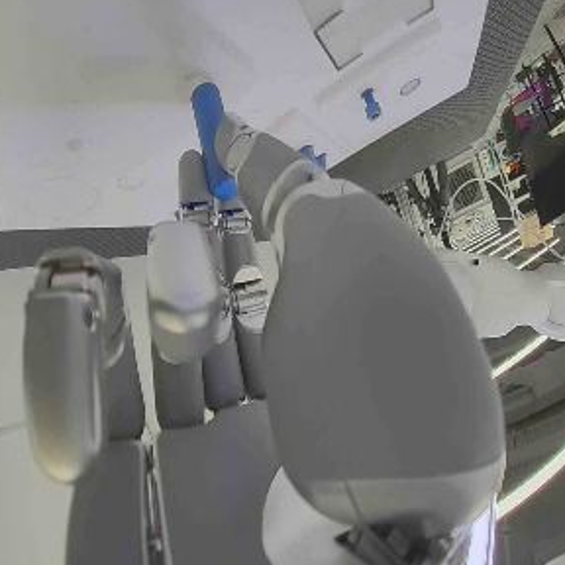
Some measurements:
I want to know how far the spot at 356,14 is from the camera. I need it in millimetres. Return JSON.
Answer:
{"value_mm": 104}
What's the distance from my viewpoint to the spot at 316,140, in millimetres? Return JSON.
Answer:
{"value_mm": 255}
From this vantage point, how far off is the spot at 385,10, in millimetres? Return JSON.
Answer:
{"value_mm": 105}
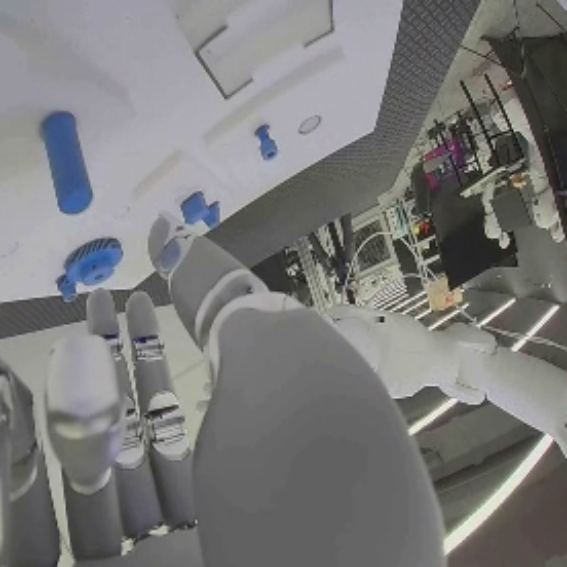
I want to know how far the blue gear at 95,259 is from the camera. I need it in millimetres. Return JSON.
Answer:
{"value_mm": 230}
What's the distance from my viewpoint to the spot at 413,120, in millimetres? Return JSON.
Answer:
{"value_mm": 358}
From this vantage point, how far off is the blue peg at 64,161, in millimetres? Return JSON.
Answer:
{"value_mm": 93}
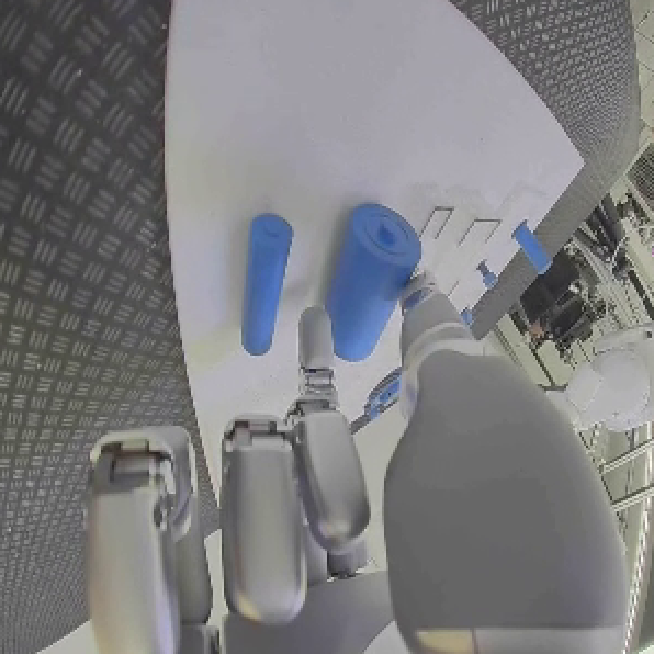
I want to know how far the thinner blue peg at 268,277 is from the camera. I need it in millimetres. Return JSON.
Answer:
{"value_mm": 103}
What's the distance from my viewpoint to the spot at 442,211, in millimetres? Return JSON.
Answer:
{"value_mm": 141}
From this vantage point, how far off is the spot at 378,130, in millimetres? Return JSON.
Answer:
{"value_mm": 104}
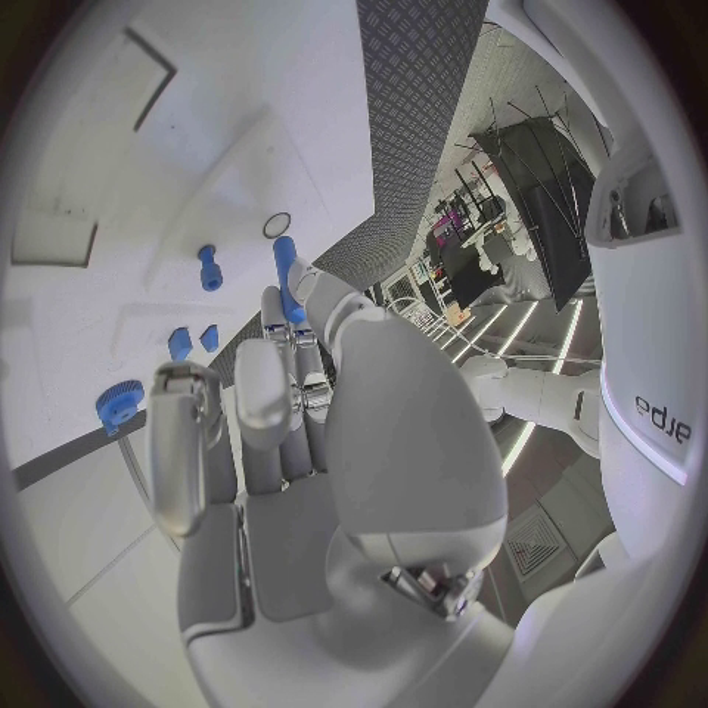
I want to know how far the short pin at 211,266 is from the camera. I need it in millimetres. Return JSON.
Answer:
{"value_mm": 100}
What's the distance from my viewpoint to the spot at 375,130, in millimetres? Return JSON.
Answer:
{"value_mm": 108}
From this vantage point, how far off is the spot at 393,226, in millimetres? Return JSON.
Answer:
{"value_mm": 290}
